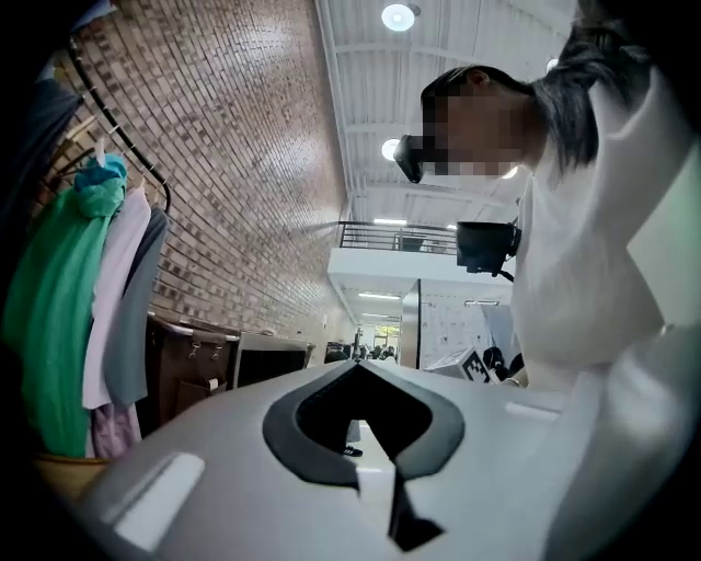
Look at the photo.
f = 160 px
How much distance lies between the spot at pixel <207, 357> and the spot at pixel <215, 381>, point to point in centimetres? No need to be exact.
10 cm
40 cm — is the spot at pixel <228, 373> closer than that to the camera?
No
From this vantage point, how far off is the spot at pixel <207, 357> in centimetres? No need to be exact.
47 cm
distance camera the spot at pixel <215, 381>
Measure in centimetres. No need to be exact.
46 cm
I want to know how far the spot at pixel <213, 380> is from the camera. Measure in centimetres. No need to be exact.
45 cm
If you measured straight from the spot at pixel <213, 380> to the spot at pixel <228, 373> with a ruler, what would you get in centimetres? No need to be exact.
8 cm
